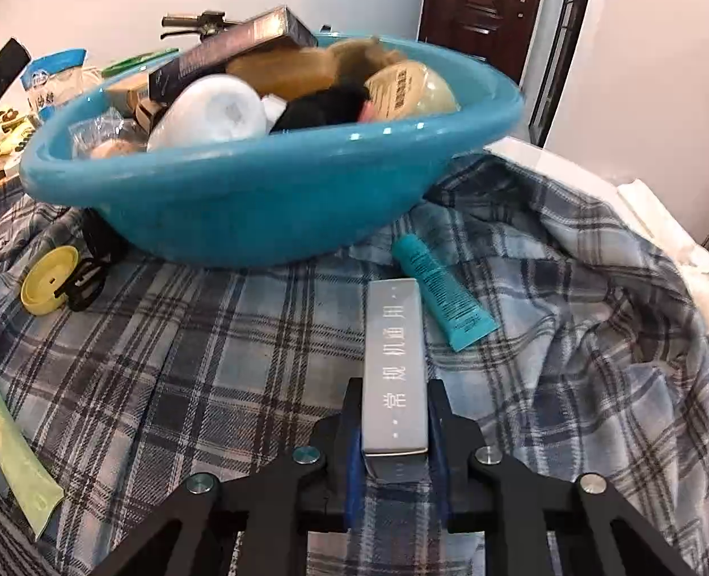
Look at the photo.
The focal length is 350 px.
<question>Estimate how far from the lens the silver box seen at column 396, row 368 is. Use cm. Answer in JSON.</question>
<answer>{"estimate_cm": 10.5}</answer>
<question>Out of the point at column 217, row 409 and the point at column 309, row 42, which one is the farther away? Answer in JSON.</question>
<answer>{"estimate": "point at column 309, row 42"}</answer>
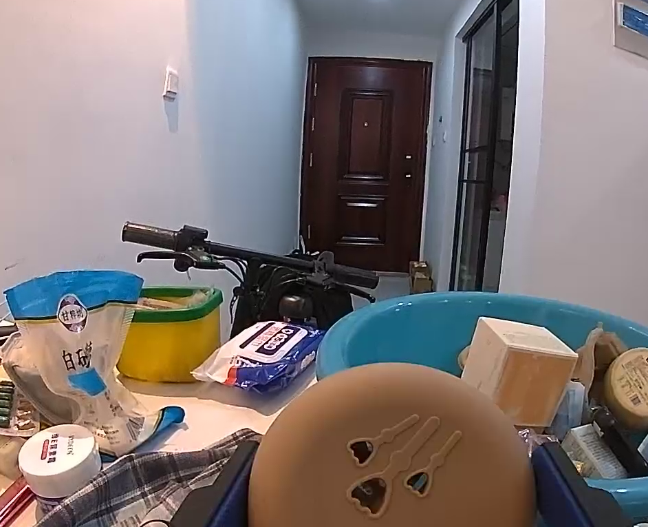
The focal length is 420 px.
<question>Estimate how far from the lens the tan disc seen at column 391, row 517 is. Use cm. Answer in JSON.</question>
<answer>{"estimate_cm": 8.6}</answer>
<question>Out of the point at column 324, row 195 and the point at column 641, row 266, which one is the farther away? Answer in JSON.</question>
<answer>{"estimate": "point at column 324, row 195"}</answer>
